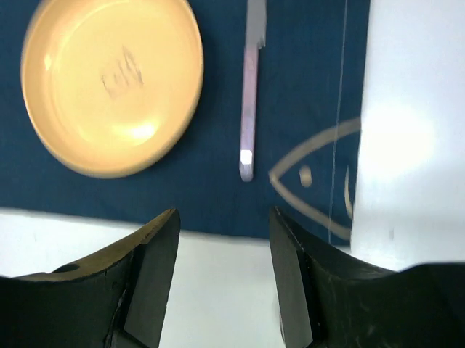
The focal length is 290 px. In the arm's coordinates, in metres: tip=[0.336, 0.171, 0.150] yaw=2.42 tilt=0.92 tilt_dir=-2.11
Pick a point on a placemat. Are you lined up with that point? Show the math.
Placemat: pixel (312, 58)
Spot straight below the gripper: (259, 199)
Offset right in the picture ≈ 0.050 m
Offset up in the picture ≈ 0.122 m
Picture right, in the arm's axes = (cos(yaw), sin(yaw)) = (cos(2.42), sin(2.42)) = (-0.751, 0.661)
Picture up, in the arm's axes = (-sin(yaw), cos(yaw)) = (-0.661, -0.751)
Move = offset right * picture right + offset up * picture up = 0.050 * (-0.751, 0.661) + 0.122 * (-0.661, -0.751) = (-0.118, -0.059) m
New position = tip + move = (0.336, 0.171) + (-0.118, -0.059) = (0.218, 0.112) m
Length of the move = sqrt((-0.118)^2 + (-0.059)^2) = 0.132 m
Lined up (within 0.02 m)? 0.132 >= 0.02, so no
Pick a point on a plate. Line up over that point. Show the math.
Plate: pixel (112, 68)
Spot straight below the gripper: (259, 199)
Offset right in the picture ≈ -0.146 m
Offset up in the picture ≈ 0.133 m
Picture right, in the arm's axes = (cos(yaw), sin(yaw)) = (cos(2.42), sin(2.42)) = (-0.751, 0.661)
Picture up, in the arm's axes = (-sin(yaw), cos(yaw)) = (-0.661, -0.751)
Move = offset right * picture right + offset up * picture up = -0.146 * (-0.751, 0.661) + 0.133 * (-0.661, -0.751) = (0.022, -0.196) m
New position = tip + move = (0.336, 0.171) + (0.022, -0.196) = (0.358, -0.025) m
Length of the move = sqrt(0.022^2 + (-0.196)^2) = 0.197 m
Already lined up (within 0.02 m)? 0.197 >= 0.02, so no
